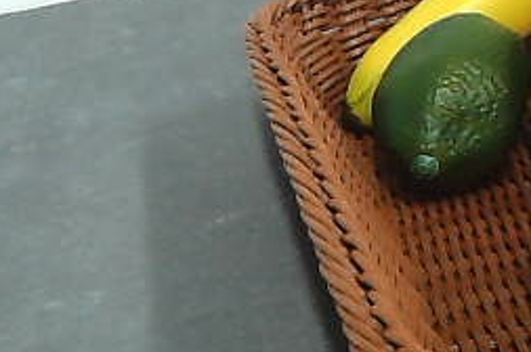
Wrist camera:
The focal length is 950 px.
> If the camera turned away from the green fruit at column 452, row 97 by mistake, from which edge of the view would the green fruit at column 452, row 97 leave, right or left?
right
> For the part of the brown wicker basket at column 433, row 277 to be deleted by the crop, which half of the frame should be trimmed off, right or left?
right
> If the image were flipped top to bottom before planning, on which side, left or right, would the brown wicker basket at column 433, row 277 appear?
right
